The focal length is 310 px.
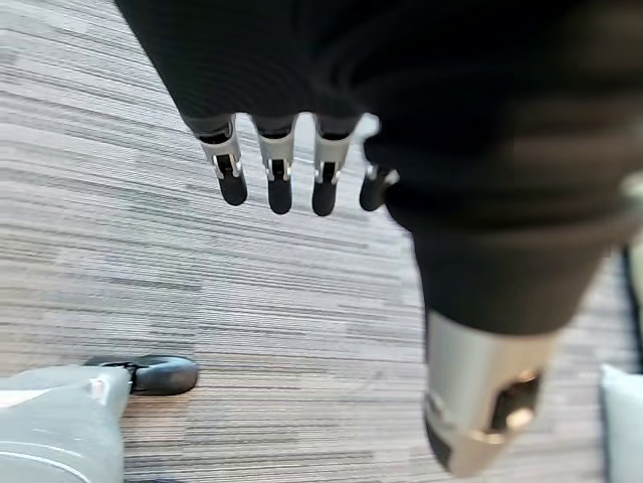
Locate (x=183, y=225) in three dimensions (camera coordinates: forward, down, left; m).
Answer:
(0.595, -0.064, 0.271)

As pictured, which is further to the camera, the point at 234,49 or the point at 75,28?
the point at 75,28

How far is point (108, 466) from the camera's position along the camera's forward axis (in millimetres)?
238

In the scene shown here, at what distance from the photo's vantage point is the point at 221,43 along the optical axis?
0.205 ft

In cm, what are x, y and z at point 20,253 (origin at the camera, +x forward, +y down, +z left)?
(50.4, -1.1, 49.1)

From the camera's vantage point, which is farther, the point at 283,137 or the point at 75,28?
the point at 75,28

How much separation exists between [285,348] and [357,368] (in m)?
0.157

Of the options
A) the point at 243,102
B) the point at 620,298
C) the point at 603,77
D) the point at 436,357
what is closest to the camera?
the point at 603,77

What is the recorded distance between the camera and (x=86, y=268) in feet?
1.747

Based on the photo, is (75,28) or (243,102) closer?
(243,102)

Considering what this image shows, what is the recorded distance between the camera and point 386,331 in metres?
0.685

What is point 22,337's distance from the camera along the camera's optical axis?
487 millimetres

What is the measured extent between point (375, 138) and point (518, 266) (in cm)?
3.4

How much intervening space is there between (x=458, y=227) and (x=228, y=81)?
0.063m

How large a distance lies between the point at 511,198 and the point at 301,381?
0.616 meters

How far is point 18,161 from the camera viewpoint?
522mm

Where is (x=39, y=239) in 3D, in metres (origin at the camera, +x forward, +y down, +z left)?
(0.516, -0.032, 0.470)

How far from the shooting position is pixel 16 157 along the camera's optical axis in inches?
20.55

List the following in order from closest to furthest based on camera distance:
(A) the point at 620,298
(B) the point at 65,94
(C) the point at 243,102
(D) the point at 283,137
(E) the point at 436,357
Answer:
(E) the point at 436,357, (C) the point at 243,102, (D) the point at 283,137, (B) the point at 65,94, (A) the point at 620,298

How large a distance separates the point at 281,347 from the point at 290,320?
53 mm

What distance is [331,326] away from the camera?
643 mm

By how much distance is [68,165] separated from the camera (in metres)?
0.547

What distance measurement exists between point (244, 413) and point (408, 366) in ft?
1.150
